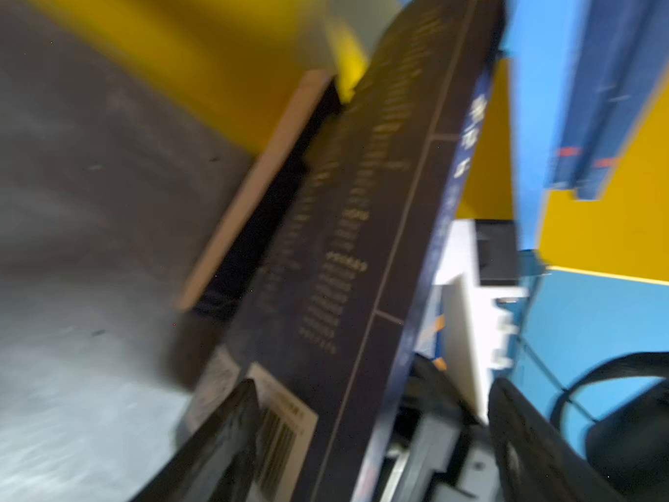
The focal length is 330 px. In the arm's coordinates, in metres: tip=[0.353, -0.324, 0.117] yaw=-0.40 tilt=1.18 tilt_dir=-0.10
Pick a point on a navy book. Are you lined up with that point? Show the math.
Navy book: at (321, 336)
Going straight down, the gripper lands at: (143, 326)
Gap right in the image ≈ -0.003 m
Gap up in the image ≈ 0.016 m (as if seen from straight overhead; perspective puts the point's pixel below the landing spot)
Image right, in the arm's axes = (cos(yaw), sin(yaw)) = (cos(-0.40), sin(-0.40)) = (0.921, -0.389)
Image up, in the arm's axes = (-sin(yaw), cos(yaw)) = (0.389, 0.921)
Move = gap right × image right + gap up × image up = -0.003 × (0.921, -0.389) + 0.016 × (0.389, 0.921) = (0.003, 0.016) m
New position = tip + move = (0.353, -0.324) + (0.003, 0.016) = (0.356, -0.308) m
Distance to move = √(0.003² + 0.016²) = 0.016 m
Lined up (within 0.02 m)? 0.016 < 0.02, so yes
